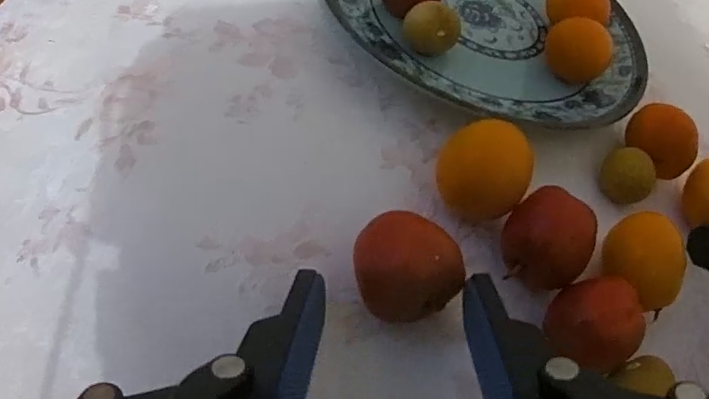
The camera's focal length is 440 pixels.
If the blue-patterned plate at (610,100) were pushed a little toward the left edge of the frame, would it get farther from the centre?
No

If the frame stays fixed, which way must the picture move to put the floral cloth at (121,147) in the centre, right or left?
Right

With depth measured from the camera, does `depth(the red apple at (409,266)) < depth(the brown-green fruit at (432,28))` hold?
Yes

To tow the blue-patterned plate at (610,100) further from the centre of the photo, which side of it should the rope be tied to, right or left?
Right

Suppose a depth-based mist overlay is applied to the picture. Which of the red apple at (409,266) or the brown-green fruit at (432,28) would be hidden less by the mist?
The red apple

